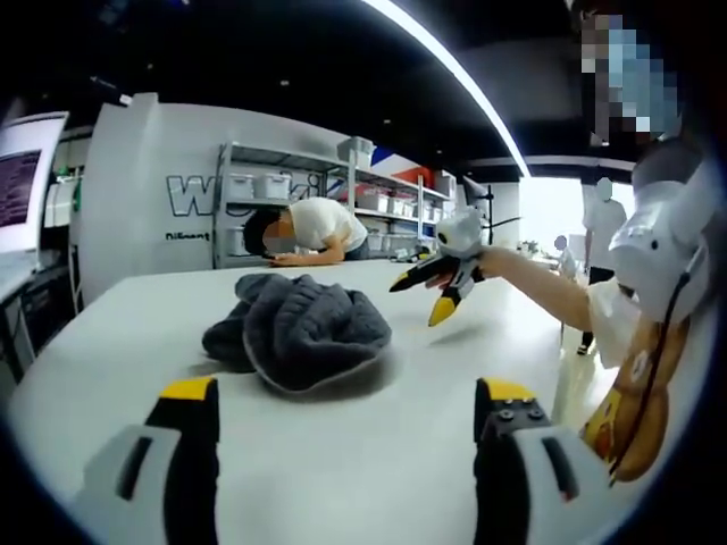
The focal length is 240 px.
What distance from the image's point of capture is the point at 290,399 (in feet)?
0.67

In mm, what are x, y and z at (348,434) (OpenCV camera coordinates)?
(-7, 135, 162)

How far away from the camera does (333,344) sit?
0.22 metres

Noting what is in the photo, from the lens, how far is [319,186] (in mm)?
3301

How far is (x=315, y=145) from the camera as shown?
3159 millimetres

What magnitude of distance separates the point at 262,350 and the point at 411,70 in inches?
127.25

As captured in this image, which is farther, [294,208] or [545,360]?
[294,208]

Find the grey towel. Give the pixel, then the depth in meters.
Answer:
[298,330], 0.215 meters

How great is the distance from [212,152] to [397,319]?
294.3 cm

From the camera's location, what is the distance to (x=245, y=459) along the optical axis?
0.394ft

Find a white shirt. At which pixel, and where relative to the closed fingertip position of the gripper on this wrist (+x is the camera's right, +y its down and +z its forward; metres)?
[324,227], offset (-0.176, -0.287, 1.178)

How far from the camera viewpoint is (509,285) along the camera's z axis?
77.6cm

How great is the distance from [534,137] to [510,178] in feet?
6.17

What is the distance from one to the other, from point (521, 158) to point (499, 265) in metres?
4.86

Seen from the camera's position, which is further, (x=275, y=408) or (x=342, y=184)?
(x=342, y=184)

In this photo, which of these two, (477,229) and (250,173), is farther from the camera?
(250,173)

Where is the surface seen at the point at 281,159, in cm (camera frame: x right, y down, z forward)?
(-89.8, -132.1, 252.6)

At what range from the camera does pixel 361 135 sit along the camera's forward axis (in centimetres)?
365.7

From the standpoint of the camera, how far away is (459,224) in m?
0.36
